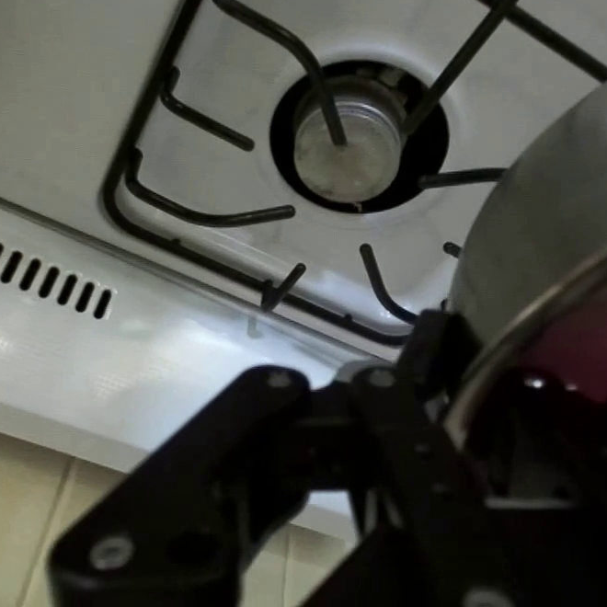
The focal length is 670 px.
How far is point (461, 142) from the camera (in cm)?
37.0
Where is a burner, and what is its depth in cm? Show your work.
Location: (353, 177)
Opposite edges: (270, 137), (448, 137)
Apparent size = 448 - 270 = 178 px
True size ≈ 9.8 cm
Distance = focal length · true size / apparent size = 670 · 9.8 / 178 = 36.9 cm
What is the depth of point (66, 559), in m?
0.082
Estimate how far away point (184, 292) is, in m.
0.436
